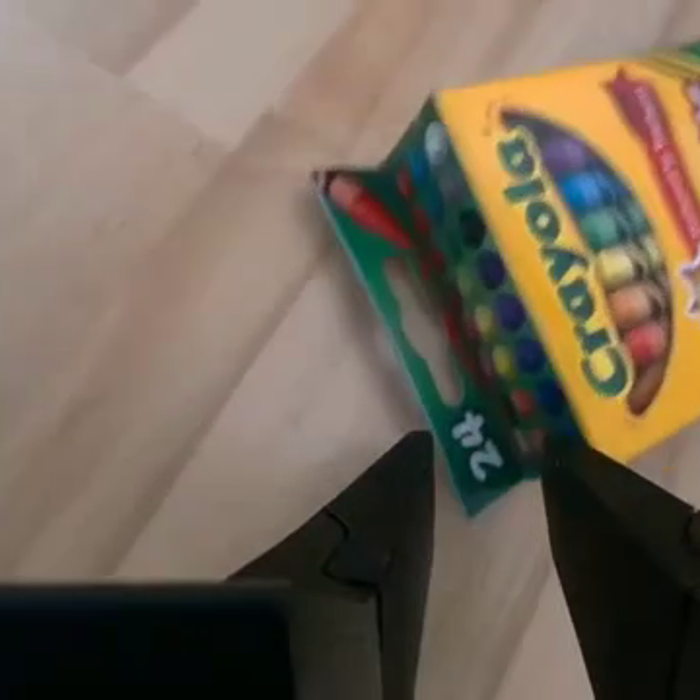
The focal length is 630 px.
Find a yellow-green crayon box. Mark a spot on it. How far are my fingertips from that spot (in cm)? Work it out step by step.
Where the fingertips would meet: pixel (493, 465), depth ≈ 11.0 cm
Yellow-green crayon box: pixel (609, 212), depth ≈ 11.6 cm
Forward = object depth - fingertip depth = 11.6 - 11.0 = 0.6 cm
Right of the fingertips ≈ 2.2 cm
Down from the fingertips ≈ -4.5 cm
Total distance = √(forward² + right² + down²) = √(0.6² + 2.2² + (-4.5)²) = 5.0 cm
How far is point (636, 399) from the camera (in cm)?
11.0
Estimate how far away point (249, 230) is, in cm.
11.6
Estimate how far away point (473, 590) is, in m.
0.118
